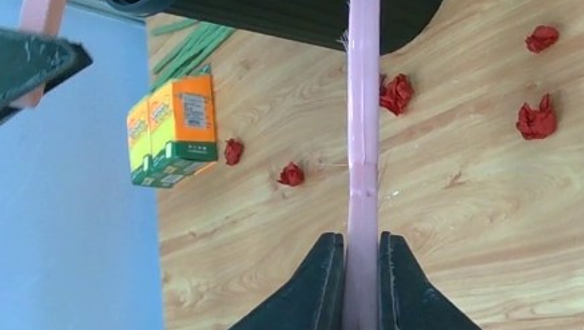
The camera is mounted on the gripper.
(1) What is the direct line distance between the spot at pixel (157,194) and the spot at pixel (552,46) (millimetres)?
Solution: 715 mm
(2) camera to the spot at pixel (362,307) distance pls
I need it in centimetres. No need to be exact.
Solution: 12 cm
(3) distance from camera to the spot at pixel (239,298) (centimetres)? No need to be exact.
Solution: 78 cm
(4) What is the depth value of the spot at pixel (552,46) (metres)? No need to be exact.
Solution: 0.46 m
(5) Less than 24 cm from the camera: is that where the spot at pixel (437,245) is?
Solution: Nope
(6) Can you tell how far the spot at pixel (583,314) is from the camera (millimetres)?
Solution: 419 mm
